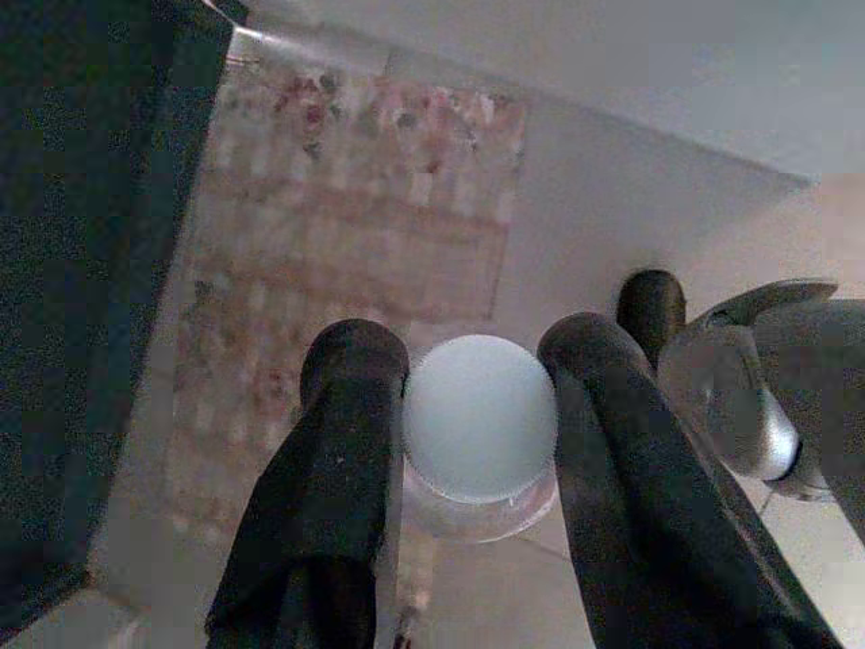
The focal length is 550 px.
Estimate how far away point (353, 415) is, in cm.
7.0
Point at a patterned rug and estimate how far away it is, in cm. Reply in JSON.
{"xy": [353, 258], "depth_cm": 66.9}
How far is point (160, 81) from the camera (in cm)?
59.7
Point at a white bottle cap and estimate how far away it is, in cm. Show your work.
Location: (480, 418)
Endpoints: (480, 335), (480, 503)
Size in the image = 503 - 335 = 168 px
Real size ≈ 2.7 cm
Distance from the camera = focal length · real size / size in the image = 550 · 2.7 / 168 = 8.8 cm
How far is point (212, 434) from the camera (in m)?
0.726
